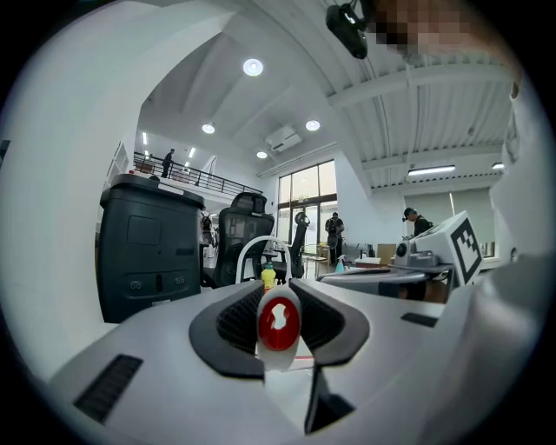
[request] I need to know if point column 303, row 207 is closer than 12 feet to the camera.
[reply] No.
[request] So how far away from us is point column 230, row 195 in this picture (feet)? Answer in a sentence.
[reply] The z-distance from the camera to point column 230, row 195 is 19.6 feet.
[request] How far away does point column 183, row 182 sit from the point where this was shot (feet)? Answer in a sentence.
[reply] Point column 183, row 182 has a depth from the camera of 14.9 feet.
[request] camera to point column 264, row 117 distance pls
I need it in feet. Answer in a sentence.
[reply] The z-distance from the camera to point column 264, row 117 is 12.4 feet.
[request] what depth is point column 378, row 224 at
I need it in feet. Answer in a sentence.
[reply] In camera coordinates, point column 378, row 224 has a depth of 12.6 feet.
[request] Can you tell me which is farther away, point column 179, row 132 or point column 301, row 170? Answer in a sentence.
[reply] Comparing how far point column 179, row 132 and point column 301, row 170 are from the camera, the farther is point column 301, row 170.
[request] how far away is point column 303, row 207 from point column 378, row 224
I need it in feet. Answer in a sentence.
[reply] Between point column 378, row 224 and point column 303, row 207, the distance is 10.6 feet.
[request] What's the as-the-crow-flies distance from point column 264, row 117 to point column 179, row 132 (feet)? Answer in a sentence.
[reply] A string stretched from point column 264, row 117 to point column 179, row 132 would measure 11.2 feet.
